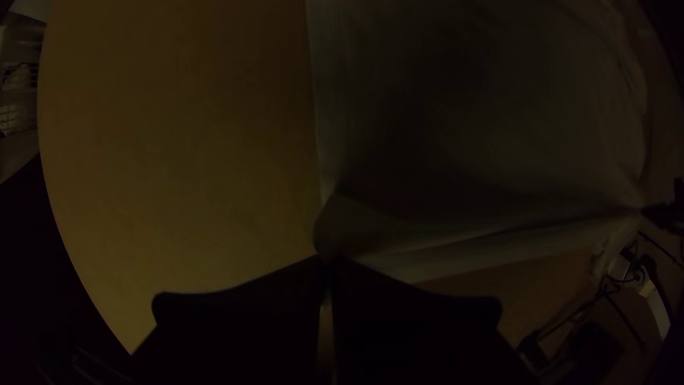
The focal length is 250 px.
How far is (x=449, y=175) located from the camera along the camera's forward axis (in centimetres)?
13.2

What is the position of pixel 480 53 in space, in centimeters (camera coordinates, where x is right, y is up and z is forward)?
(9.2, 8.5, 10.7)

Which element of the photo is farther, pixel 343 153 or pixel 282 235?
pixel 282 235

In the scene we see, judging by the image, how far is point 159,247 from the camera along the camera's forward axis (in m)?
0.155

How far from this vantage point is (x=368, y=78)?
11.4cm

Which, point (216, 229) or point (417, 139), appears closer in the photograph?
point (417, 139)

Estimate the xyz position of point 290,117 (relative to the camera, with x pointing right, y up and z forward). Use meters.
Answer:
(-0.020, 0.044, 0.133)

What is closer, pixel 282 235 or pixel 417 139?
pixel 417 139

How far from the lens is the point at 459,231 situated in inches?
5.57

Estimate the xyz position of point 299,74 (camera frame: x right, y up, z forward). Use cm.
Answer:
(-1.5, 6.8, 12.6)

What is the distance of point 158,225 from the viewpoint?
149 mm

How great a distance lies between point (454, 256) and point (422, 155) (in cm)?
7.4

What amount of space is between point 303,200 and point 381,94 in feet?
0.247

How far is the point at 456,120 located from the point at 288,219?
11.6cm

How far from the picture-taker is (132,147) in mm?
132

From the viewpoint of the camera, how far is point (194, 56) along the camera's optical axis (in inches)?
4.63

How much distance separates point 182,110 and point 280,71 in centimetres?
6.6

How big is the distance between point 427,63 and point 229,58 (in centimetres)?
11.2

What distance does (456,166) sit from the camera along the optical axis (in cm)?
13.0

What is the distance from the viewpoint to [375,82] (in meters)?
0.115

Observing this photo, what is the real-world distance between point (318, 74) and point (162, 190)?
0.127m
